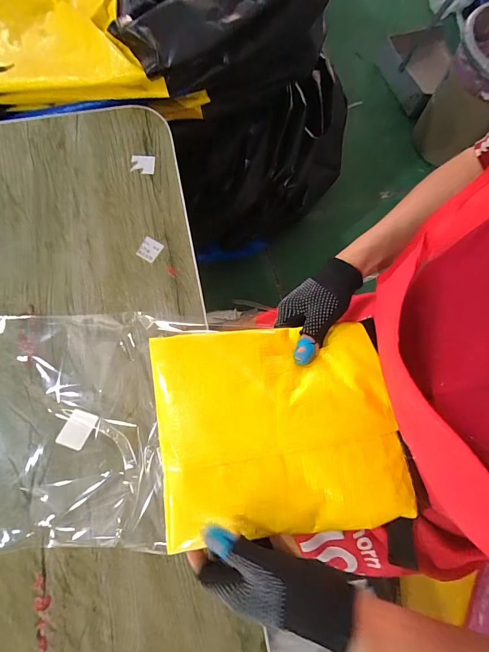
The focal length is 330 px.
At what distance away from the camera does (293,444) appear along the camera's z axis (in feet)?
1.008

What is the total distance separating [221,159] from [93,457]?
58.5 cm

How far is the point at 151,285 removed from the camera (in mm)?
432

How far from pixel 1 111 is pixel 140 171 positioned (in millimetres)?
323

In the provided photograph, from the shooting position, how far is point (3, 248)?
17.28 inches

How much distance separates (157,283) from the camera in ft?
1.423

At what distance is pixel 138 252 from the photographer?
44.5cm

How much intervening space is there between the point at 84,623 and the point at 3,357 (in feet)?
0.984

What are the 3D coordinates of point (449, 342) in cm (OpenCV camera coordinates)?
(13.5, 1.1, 22.1)

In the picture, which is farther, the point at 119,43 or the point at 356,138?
the point at 356,138

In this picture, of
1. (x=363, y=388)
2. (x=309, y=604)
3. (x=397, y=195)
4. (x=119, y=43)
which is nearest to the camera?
(x=309, y=604)

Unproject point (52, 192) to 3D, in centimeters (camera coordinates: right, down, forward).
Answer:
(-26.7, -18.6, 46.5)

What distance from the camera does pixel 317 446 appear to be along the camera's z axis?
305mm

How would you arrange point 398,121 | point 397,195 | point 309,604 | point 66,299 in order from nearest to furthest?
point 309,604
point 66,299
point 397,195
point 398,121

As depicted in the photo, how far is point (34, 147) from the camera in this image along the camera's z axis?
1.571 feet

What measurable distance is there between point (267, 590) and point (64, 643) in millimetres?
235

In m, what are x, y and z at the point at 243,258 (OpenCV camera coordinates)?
(-0.004, -0.180, 0.894)

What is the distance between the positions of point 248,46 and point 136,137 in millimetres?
214

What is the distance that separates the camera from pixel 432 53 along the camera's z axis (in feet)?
3.957

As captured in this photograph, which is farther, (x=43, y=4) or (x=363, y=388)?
(x=43, y=4)

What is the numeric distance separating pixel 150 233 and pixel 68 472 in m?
0.306

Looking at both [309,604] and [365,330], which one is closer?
[309,604]

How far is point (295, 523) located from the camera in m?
0.302
